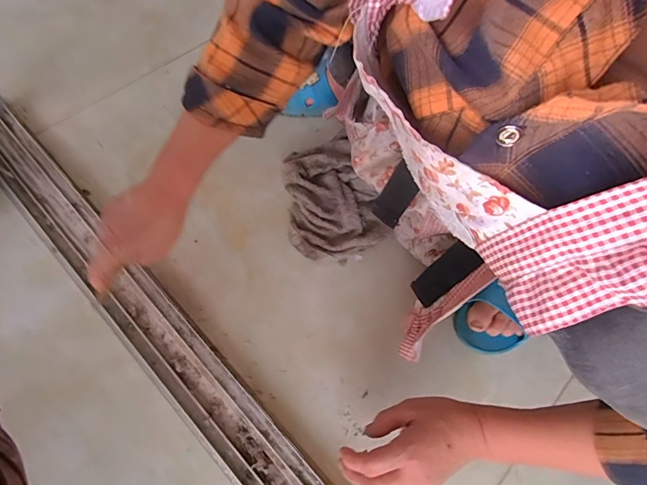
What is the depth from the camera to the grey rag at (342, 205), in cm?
61.0
